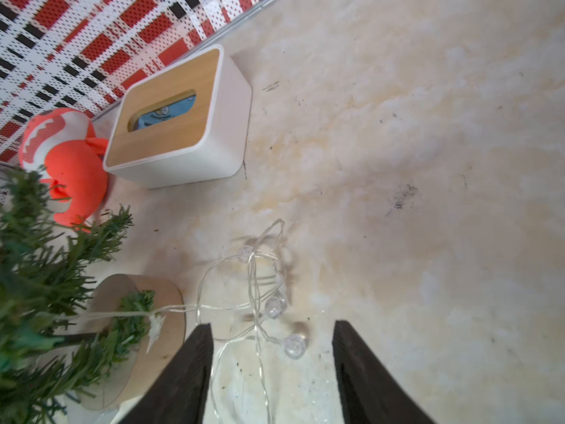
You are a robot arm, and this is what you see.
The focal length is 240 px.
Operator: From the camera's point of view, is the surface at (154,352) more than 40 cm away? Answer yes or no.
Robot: No.
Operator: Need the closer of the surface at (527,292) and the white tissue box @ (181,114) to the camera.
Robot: The surface at (527,292), it seems.
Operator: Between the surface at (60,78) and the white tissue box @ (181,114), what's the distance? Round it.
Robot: 43 cm
